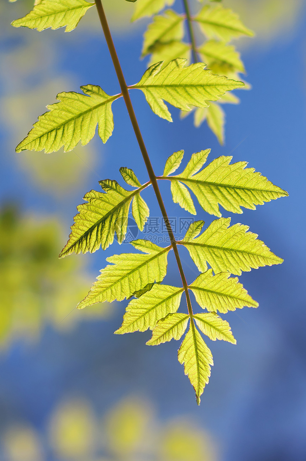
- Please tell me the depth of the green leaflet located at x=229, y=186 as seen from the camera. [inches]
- 7.7 inches.
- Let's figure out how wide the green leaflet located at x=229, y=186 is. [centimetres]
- 2.9 centimetres.
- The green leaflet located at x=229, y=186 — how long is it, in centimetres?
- 6.2 centimetres.
